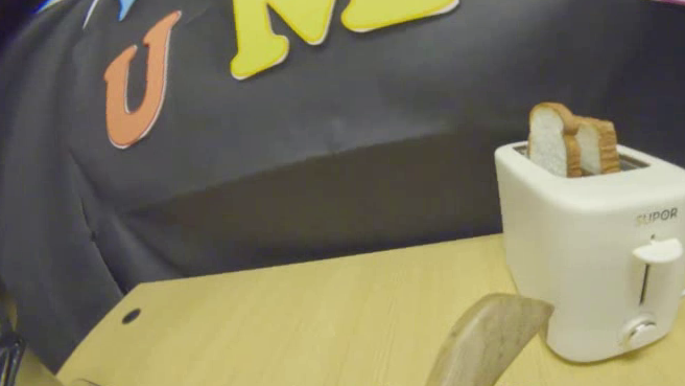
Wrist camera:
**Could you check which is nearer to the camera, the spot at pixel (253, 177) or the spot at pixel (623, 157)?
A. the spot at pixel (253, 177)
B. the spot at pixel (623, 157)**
B

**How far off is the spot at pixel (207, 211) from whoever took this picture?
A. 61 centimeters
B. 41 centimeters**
A

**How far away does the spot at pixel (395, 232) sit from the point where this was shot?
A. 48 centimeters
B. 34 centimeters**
A

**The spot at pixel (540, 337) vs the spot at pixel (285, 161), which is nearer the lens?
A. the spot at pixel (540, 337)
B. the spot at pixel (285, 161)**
A

